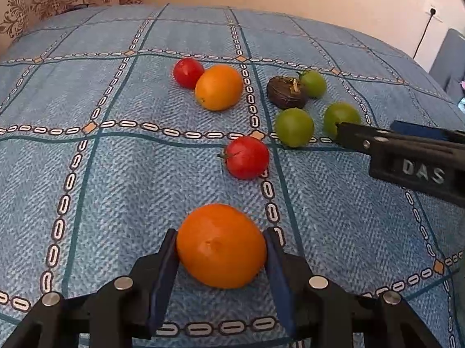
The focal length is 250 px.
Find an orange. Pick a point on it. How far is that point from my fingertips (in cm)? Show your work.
Where the fingertips would meet: pixel (220, 236), depth ≈ 13.1 cm
Orange: pixel (222, 248), depth ≈ 9.8 cm
Ahead = object depth − fingertip depth = 9.8 − 13.1 = -3.3 cm
Right of the fingertips ≈ 0.1 cm
Down from the fingertips ≈ -0.4 cm
Straight-line distance = √(ahead² + right² + down²) = √((-3.3)² + 0.1² + (-0.4)²) = 3.3 cm
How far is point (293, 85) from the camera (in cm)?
20.1
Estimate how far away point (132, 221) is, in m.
0.13
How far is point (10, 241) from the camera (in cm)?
10.5
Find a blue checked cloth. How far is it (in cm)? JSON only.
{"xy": [60, 172], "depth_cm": 14.0}
